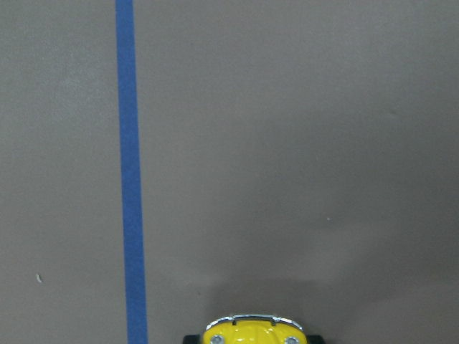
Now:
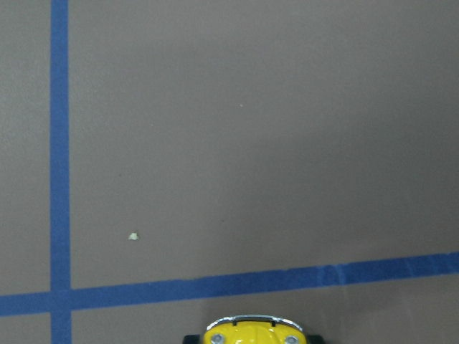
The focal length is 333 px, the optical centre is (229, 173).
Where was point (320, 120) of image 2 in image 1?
[414, 235]
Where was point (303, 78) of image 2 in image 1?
[394, 186]
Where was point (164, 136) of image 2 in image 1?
[244, 249]
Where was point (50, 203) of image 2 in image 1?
[126, 319]
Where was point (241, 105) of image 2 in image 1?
[327, 216]
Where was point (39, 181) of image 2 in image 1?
[113, 295]
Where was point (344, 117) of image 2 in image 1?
[441, 232]
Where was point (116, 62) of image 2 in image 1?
[190, 163]
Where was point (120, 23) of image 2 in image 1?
[193, 118]
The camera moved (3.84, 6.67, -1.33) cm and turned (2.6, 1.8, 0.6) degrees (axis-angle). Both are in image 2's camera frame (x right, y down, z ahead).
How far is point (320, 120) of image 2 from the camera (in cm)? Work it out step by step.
Same point in image 1: (414, 235)
Lens distortion: small
Without the rotation = (414, 235) rotated by (-2.6, -1.8, -0.6) degrees = (403, 248)
Shift in y = 248 - 120 = 128 px
Pixels from centre = 248 - 173 = 75 px
Depth = (focal length × move down - pixels from centre × move ahead) / shift = (333 × 6.67 - 75 × (-1.33)) / 128 = (2221.11 - (-99.75)) / 128 = 2320.86 / 128 = 18.1 cm
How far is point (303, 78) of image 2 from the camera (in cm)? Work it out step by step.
Same point in image 1: (394, 186)
Lens distortion: small
Without the rotation = (394, 186) rotated by (-2.6, -1.8, -0.6) degrees = (382, 199)
Shift in y = 199 - 78 = 121 px
Pixels from centre = 199 - 173 = 26 px
Depth = (focal length × move down - pixels from centre × move ahead) / shift = (333 × 6.67 - 26 × (-1.33)) / 121 = (2221.11 - (-34.58)) / 121 = 2255.69 / 121 = 18.6 cm
